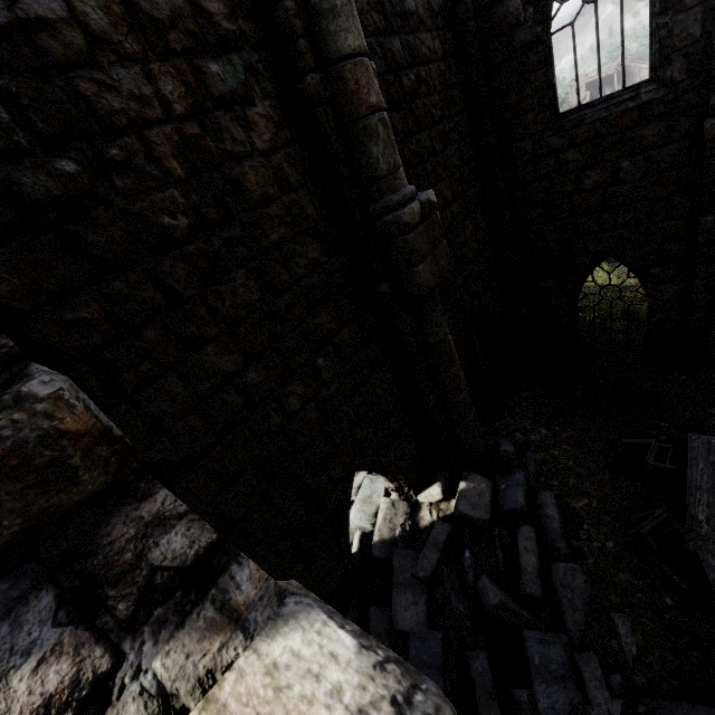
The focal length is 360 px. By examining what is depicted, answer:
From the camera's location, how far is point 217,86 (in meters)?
3.62

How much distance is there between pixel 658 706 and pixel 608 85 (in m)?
86.0

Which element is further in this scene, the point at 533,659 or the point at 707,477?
the point at 707,477

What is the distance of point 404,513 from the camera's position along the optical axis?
660cm

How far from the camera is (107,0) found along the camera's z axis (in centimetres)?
291

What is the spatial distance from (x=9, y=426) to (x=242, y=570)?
866 millimetres

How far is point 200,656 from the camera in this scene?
1.08m

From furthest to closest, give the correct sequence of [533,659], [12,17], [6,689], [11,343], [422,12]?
[422,12] > [533,659] > [12,17] > [11,343] > [6,689]

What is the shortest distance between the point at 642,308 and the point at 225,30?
13104 mm

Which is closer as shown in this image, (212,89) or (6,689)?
(6,689)

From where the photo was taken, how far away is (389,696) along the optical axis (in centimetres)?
89

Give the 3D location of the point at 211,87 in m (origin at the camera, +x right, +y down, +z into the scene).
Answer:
(-1.46, -2.70, 3.58)

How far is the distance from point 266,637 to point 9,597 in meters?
0.83

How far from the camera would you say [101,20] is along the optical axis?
289 centimetres

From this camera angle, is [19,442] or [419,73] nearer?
[19,442]

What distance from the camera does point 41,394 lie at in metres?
1.17

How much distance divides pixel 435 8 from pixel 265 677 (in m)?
9.29

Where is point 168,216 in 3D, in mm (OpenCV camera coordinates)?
(-1769, -1320, 3340)

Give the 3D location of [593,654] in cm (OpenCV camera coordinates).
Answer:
(292, 367, 442)

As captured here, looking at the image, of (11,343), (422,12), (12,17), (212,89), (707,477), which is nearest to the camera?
(11,343)

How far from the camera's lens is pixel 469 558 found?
223 inches

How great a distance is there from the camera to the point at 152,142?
3209 millimetres

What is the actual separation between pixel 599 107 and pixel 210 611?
950 cm
